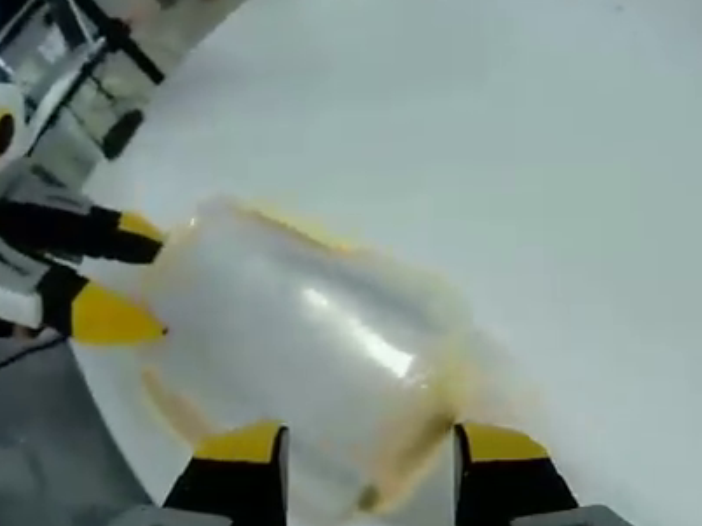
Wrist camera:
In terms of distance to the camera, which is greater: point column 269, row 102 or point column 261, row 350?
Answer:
Point column 269, row 102.
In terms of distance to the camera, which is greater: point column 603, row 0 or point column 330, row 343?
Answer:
Point column 603, row 0.
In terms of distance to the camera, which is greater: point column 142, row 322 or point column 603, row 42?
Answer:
Point column 603, row 42.
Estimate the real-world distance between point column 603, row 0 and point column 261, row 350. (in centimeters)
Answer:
Around 48.7 centimeters.
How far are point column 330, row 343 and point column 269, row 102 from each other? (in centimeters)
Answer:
Around 28.2 centimeters.
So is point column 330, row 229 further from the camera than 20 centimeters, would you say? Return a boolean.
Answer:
True
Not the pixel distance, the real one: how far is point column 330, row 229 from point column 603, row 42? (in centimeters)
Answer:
Around 30.4 centimeters.
